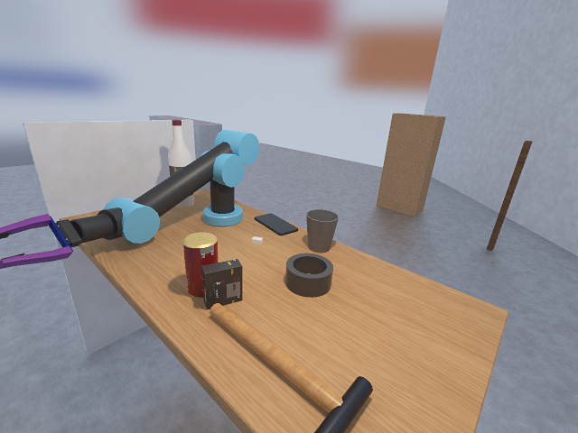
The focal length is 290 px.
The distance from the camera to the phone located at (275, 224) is 95 centimetres.
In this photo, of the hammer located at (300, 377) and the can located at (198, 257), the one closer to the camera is the hammer.
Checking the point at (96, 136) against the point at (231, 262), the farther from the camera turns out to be the point at (96, 136).
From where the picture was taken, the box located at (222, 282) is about 56 centimetres away.
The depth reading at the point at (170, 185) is 80 centimetres.
